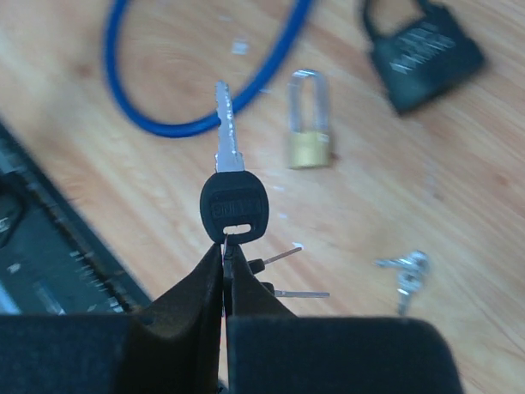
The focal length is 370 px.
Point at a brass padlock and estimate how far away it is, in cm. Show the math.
Position in the image: (310, 142)
Edge pixels: (309, 69), (309, 167)
Apparent span = 167 - 69 = 98 px
True span ≈ 7.5 cm
Depth = focal length · true span / apparent span = 370 · 7.5 / 98 = 28.3 cm
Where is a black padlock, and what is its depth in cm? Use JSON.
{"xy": [425, 57], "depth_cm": 22.1}
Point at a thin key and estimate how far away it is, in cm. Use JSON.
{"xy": [228, 158], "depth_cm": 14.4}
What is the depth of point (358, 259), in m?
0.268
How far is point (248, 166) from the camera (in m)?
0.301
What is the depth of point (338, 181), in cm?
27.2
